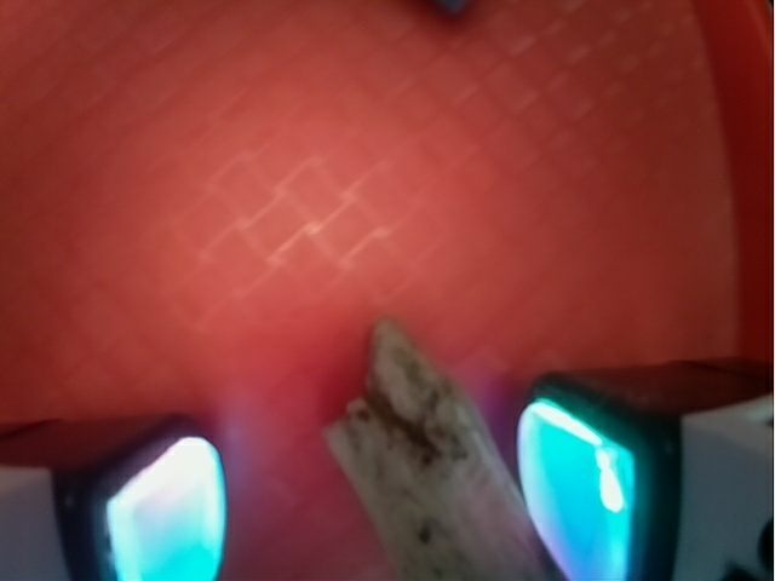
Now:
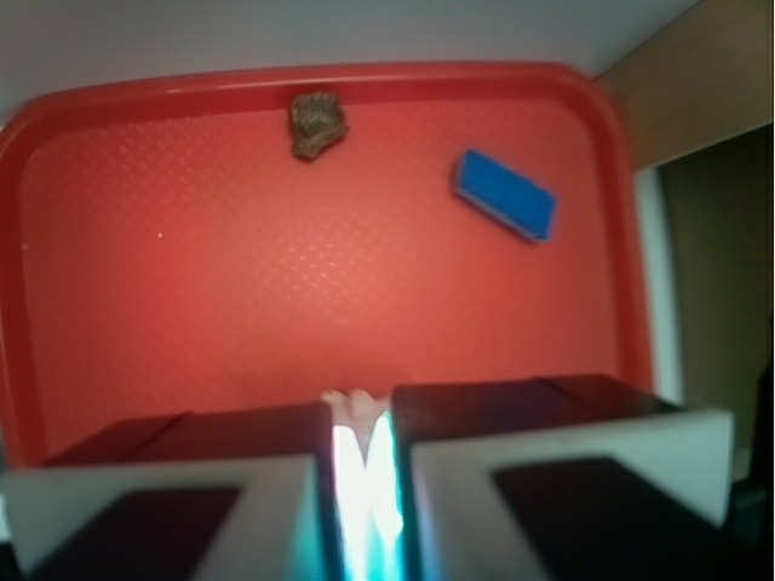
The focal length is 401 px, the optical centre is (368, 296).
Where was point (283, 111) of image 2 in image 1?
out of view
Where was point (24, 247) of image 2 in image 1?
out of view
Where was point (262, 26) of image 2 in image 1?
out of view
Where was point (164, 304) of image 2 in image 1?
out of view
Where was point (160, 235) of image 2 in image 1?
out of view
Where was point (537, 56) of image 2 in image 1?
out of view
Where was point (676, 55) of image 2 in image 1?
out of view
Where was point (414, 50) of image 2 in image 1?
out of view
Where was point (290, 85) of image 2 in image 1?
out of view
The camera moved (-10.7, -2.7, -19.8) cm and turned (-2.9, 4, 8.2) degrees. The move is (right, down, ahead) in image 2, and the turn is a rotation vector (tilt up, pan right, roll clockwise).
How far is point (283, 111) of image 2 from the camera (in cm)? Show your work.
Match in image 1: out of view, so can't triangulate
Estimated depth ≈ 25.0 cm
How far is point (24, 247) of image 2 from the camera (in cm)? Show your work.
Match in image 1: out of view, so can't triangulate
Estimated depth ≈ 22.7 cm
